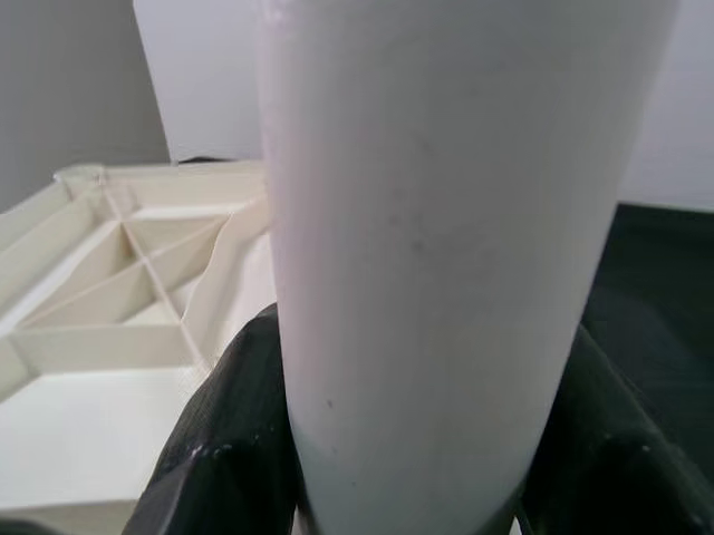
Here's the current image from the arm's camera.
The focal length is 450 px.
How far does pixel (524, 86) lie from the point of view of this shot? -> That's 4.4 cm.
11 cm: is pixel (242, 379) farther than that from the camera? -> No
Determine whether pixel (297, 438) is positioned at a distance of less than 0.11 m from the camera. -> Yes
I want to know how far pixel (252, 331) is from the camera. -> It's about 7.1 cm away.
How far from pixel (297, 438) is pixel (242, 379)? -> 1.1 cm
